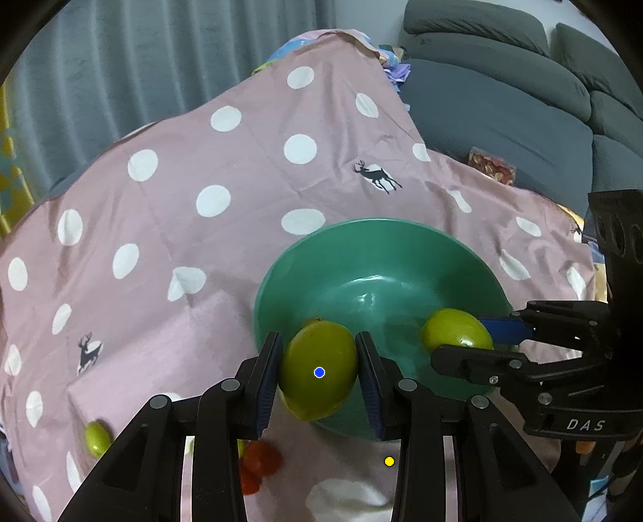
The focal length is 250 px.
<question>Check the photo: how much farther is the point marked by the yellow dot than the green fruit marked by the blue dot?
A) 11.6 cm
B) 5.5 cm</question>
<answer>B</answer>
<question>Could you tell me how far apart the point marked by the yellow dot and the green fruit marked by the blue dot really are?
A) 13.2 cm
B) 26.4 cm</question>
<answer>A</answer>
